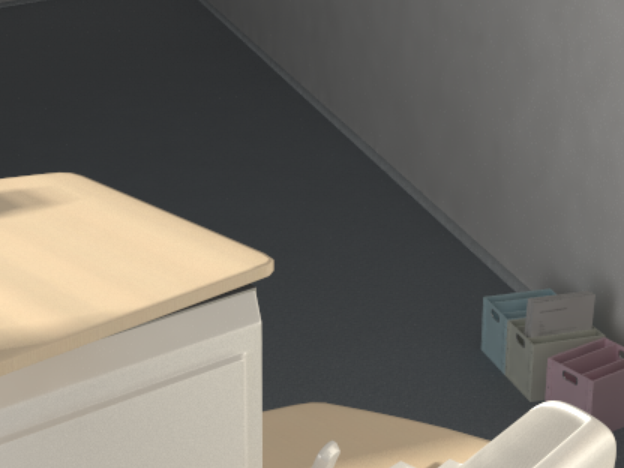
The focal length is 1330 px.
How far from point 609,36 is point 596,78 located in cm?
17

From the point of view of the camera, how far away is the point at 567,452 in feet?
7.41

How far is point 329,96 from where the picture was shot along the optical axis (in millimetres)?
7017

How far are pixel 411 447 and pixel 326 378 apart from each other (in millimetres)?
1799

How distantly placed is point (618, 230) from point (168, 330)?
9.11ft

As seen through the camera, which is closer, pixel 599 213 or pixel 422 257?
pixel 599 213

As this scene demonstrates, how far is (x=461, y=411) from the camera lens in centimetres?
416

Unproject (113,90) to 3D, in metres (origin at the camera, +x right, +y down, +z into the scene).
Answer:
(-1.13, -0.81, 7.47)

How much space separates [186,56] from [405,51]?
2.65 metres

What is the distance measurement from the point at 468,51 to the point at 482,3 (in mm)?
238

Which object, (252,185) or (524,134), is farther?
(252,185)

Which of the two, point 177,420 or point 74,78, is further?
point 74,78

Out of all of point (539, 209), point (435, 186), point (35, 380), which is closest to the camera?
point (35, 380)

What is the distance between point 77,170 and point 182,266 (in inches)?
191

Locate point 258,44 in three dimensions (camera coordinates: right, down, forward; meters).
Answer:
(-0.34, -1.20, 8.32)

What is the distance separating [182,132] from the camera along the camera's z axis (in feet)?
22.1

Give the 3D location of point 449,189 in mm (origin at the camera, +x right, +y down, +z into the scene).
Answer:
(571, -186, 5562)

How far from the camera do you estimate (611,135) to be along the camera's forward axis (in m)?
4.22

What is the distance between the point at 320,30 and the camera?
7042mm

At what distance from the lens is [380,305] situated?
486cm

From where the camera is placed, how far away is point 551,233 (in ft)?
15.4

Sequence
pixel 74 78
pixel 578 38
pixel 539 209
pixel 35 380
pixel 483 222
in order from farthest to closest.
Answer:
pixel 74 78
pixel 483 222
pixel 539 209
pixel 578 38
pixel 35 380

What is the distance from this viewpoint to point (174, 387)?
1710 millimetres
